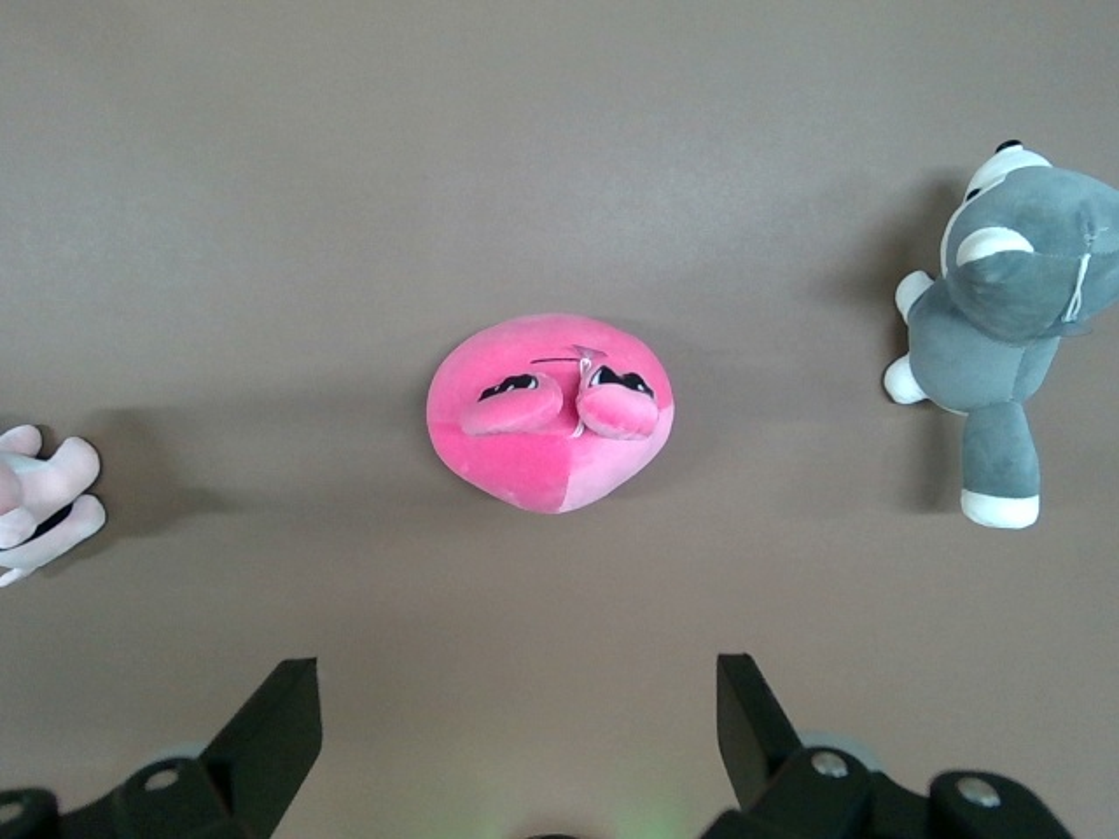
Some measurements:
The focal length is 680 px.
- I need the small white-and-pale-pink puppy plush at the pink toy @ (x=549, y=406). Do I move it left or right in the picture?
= right
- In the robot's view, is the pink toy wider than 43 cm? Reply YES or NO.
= NO
